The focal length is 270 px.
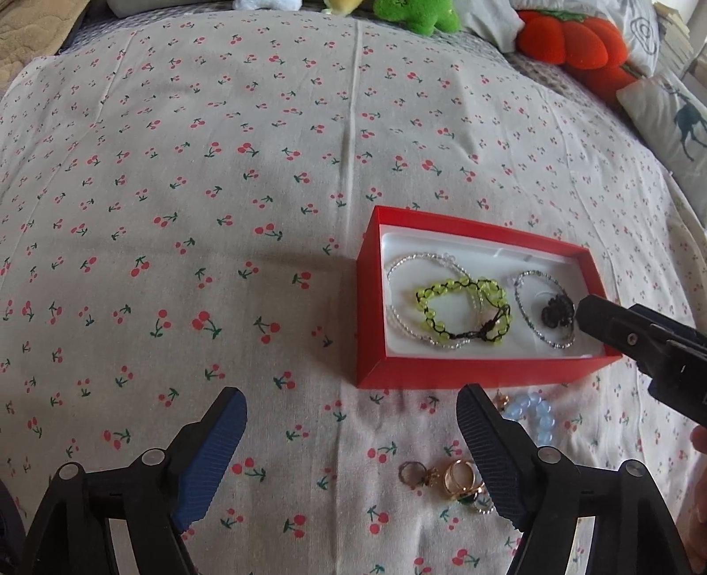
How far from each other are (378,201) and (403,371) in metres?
0.144

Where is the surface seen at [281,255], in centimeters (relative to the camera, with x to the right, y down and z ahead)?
(-4.8, -2.8, 21.2)

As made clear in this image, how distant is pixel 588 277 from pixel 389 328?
0.573ft

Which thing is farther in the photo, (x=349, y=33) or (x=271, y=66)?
(x=349, y=33)

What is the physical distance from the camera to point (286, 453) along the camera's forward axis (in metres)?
0.164

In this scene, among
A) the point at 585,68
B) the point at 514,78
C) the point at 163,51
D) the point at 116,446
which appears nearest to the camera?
the point at 116,446

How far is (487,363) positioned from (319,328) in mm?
100

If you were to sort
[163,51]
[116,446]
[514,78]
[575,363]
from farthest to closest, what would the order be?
[514,78] → [163,51] → [575,363] → [116,446]

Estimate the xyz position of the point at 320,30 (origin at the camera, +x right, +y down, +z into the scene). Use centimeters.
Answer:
(-4.1, -33.3, 30.3)

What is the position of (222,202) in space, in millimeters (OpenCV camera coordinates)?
(-97, -70, 220)

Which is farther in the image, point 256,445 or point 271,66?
point 271,66

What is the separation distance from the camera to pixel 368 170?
0.848 ft

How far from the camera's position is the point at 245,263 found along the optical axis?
20.3 cm

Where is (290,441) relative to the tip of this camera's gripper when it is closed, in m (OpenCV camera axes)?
(-0.035, 0.045, 0.036)

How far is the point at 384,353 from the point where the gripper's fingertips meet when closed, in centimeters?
2.2

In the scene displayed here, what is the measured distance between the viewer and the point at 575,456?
189mm

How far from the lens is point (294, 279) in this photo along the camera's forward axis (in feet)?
0.682

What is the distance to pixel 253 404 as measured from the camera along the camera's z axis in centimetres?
16.8

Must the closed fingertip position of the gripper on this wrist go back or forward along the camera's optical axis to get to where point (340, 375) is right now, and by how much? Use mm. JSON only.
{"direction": "forward", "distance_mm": 59}

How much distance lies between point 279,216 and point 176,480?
192mm

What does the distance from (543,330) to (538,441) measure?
8.3cm

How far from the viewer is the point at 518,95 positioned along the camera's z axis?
349 mm

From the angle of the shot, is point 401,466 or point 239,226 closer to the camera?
point 401,466

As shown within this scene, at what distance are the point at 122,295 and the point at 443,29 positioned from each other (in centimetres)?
65.3

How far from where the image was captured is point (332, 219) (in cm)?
23.4

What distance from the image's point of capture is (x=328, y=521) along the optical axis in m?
0.150

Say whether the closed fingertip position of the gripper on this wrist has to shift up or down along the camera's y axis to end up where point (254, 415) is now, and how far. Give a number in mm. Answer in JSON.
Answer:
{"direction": "down", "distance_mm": 30}
